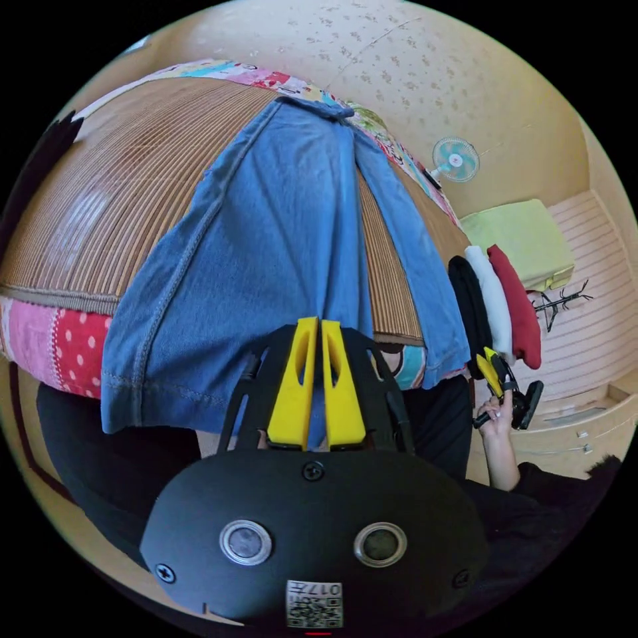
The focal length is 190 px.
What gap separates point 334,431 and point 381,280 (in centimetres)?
22.1

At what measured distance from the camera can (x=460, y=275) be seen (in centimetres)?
46.1

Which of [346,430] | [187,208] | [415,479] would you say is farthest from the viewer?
[187,208]

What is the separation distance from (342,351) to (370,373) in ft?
0.065

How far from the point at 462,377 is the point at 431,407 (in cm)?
14.6

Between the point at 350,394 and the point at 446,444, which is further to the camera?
the point at 446,444

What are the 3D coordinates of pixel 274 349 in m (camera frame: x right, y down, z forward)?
(-0.025, 0.012, 0.098)

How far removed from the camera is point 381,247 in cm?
26.7

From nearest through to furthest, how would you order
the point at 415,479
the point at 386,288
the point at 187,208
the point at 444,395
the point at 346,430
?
1. the point at 415,479
2. the point at 346,430
3. the point at 187,208
4. the point at 386,288
5. the point at 444,395

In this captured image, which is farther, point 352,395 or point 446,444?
point 446,444

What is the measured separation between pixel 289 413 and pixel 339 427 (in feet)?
0.067

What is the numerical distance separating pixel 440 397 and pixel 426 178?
1.464m

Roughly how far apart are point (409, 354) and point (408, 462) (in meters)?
0.229

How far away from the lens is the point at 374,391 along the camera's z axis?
0.078m

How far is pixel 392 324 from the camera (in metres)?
0.233

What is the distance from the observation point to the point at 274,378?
83 mm

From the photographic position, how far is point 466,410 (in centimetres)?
36.5

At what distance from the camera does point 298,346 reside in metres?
0.102

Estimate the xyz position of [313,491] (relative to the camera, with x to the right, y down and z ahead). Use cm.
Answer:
(-0.2, 4.6, 4.1)

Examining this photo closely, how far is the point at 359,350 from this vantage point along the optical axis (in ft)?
0.327

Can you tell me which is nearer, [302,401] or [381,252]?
[302,401]

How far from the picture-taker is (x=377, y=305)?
22.6cm

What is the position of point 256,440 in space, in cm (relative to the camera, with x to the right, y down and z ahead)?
(-2.4, 4.2, 5.9)
